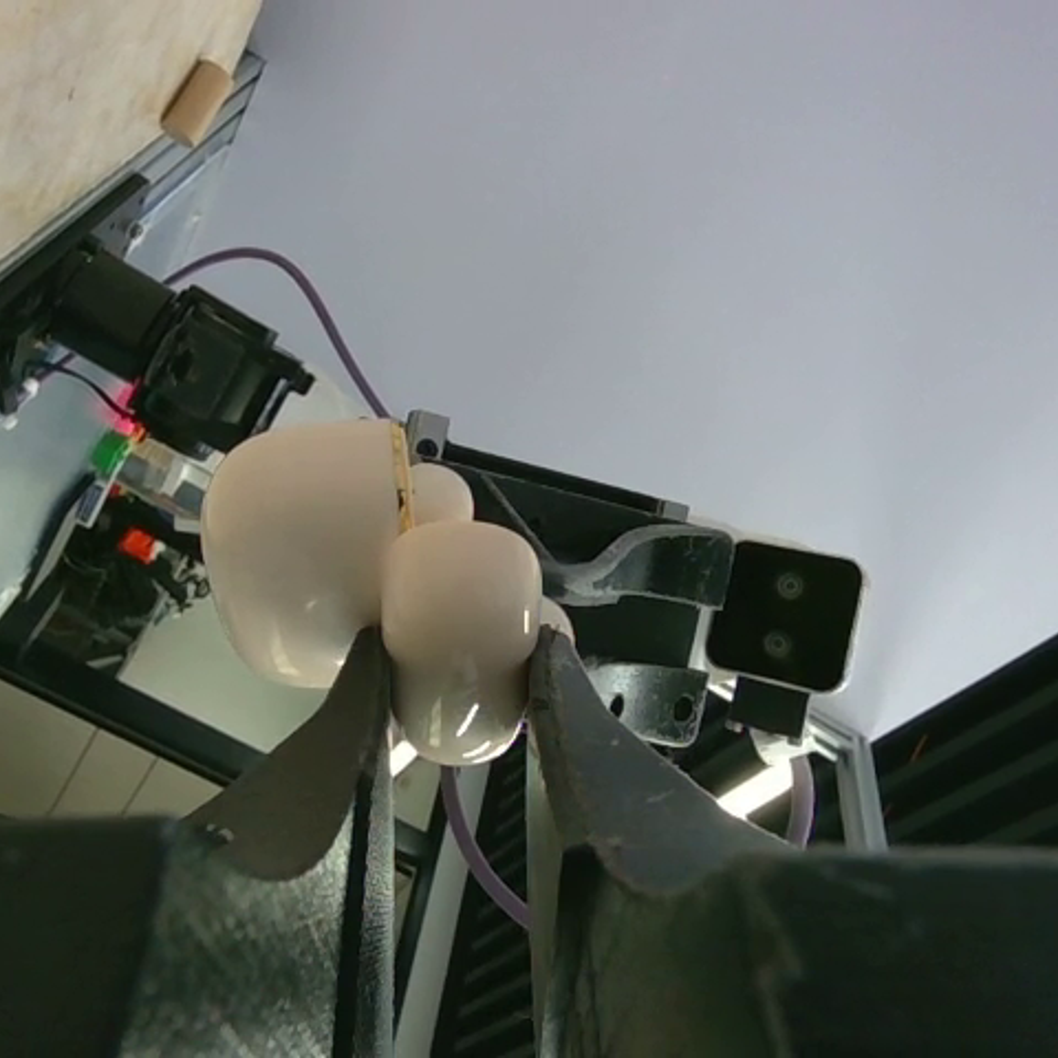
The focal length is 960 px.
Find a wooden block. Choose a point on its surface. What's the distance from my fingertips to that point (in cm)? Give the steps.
Where the fingertips would meet: at (469, 653), depth ≈ 14.9 cm
Wooden block: at (203, 93), depth ≈ 60.5 cm
Ahead = object depth − fingertip depth = 60.5 − 14.9 = 45.6 cm
Right of the fingertips ≈ -17.0 cm
Down from the fingertips ≈ -29.7 cm
Distance = √(ahead² + right² + down²) = √(45.6² + (-17.0)² + (-29.7)²) = 57.0 cm
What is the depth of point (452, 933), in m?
4.452
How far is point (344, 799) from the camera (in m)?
0.085
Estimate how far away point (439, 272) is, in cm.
85.1
